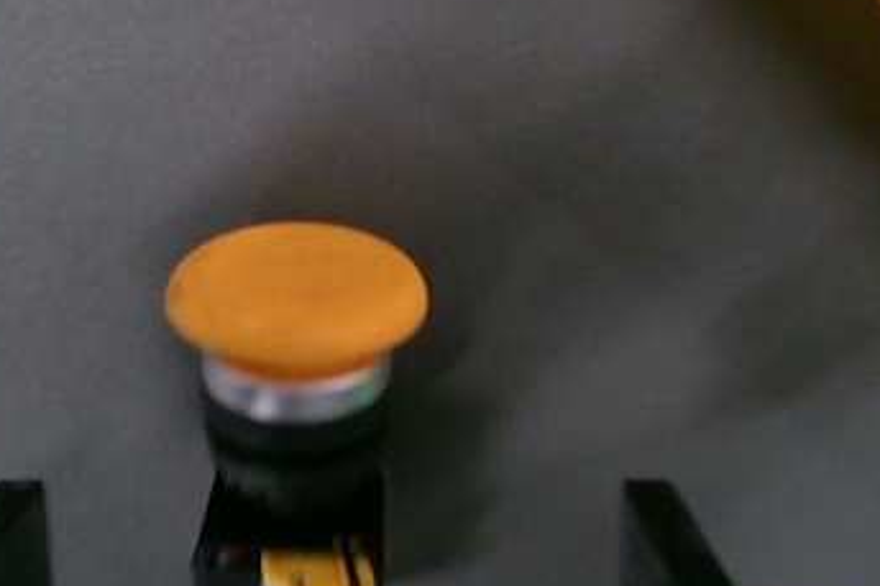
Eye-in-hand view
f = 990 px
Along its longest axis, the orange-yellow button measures 3.8 centimetres.
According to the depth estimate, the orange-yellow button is 14.3 centimetres from the camera.
